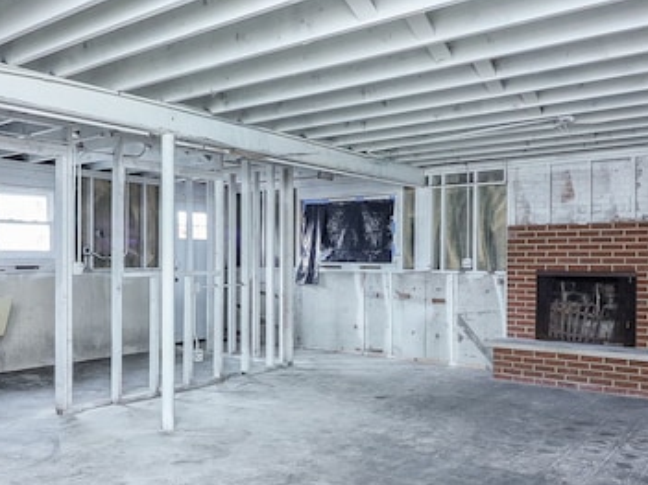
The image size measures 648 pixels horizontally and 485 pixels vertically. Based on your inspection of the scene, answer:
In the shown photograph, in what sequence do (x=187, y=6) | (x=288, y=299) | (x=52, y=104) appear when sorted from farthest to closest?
1. (x=288, y=299)
2. (x=52, y=104)
3. (x=187, y=6)

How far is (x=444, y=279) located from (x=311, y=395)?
2.99 m

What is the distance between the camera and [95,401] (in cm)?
604

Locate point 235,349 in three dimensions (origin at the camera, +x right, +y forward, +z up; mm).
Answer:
(-1242, 8931, -1502)

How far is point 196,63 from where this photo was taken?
439cm

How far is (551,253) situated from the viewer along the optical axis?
766cm

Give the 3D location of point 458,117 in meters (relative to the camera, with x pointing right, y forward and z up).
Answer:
(1.18, 5.81, 1.10)

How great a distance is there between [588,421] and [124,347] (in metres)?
6.27

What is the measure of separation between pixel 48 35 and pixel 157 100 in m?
1.36

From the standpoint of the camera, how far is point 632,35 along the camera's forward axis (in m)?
4.15

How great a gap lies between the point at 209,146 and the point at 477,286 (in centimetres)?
404

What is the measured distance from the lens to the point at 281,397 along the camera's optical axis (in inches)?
248

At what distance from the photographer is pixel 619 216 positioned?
24.0ft

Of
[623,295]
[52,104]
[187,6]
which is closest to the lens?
[187,6]

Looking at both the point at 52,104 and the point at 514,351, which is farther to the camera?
the point at 514,351

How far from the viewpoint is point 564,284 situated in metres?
7.63

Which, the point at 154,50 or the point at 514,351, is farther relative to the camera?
the point at 514,351

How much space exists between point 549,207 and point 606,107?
2.45 meters

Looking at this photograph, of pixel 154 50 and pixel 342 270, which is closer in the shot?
pixel 154 50

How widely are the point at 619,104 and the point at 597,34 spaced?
1.78m

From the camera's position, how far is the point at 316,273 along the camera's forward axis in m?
9.72

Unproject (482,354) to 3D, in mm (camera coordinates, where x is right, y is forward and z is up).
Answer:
(2013, 8221, -1439)

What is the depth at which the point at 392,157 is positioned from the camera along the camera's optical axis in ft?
26.8
